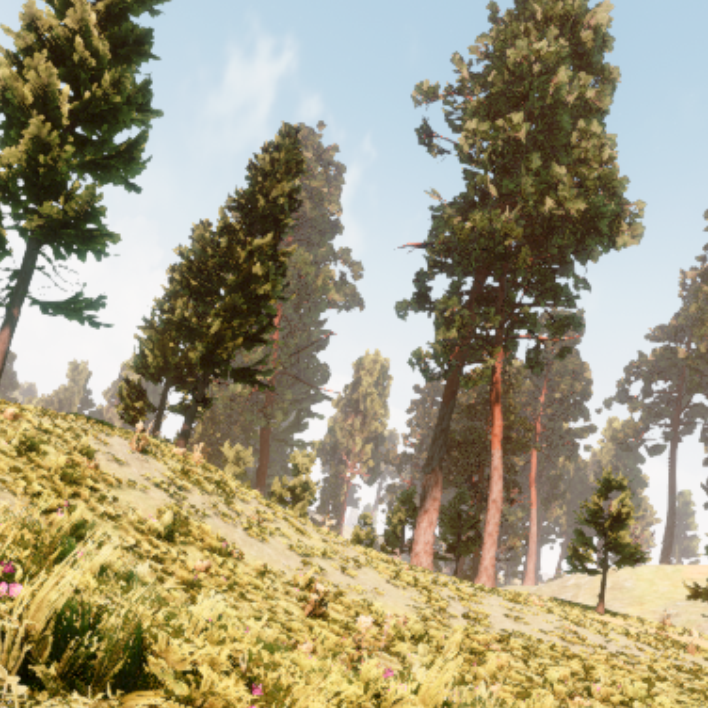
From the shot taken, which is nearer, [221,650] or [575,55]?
[221,650]

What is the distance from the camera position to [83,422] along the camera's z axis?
15306 mm

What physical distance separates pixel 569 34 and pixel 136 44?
30.4 metres

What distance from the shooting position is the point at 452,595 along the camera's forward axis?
17.3 metres

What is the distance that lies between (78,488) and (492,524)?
81.8 ft

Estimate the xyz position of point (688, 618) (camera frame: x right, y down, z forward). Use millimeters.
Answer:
(24270, 19623, 43945)

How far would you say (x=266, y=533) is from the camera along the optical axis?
15233mm

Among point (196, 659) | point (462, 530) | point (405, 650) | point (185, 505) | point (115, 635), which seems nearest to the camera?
point (115, 635)

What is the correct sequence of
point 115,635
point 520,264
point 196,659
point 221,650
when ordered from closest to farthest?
1. point 115,635
2. point 196,659
3. point 221,650
4. point 520,264

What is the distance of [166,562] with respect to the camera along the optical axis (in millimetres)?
10528

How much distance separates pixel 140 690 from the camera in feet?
7.01

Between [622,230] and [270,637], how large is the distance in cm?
3634

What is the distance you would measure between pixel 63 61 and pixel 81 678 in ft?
62.6

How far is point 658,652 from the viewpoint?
54.8 ft

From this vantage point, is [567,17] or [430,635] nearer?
[430,635]

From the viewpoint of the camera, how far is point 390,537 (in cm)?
3870

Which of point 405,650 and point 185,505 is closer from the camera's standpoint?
point 405,650

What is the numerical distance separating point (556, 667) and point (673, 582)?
5195cm

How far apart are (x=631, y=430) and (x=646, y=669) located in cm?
6660

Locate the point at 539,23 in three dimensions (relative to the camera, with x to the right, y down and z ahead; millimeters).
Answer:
(11184, -19965, 42612)

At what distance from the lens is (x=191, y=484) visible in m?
14.9

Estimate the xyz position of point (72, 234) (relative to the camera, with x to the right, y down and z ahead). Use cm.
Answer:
(-728, -296, 1551)

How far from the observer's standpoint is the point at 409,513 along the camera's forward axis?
3843 centimetres
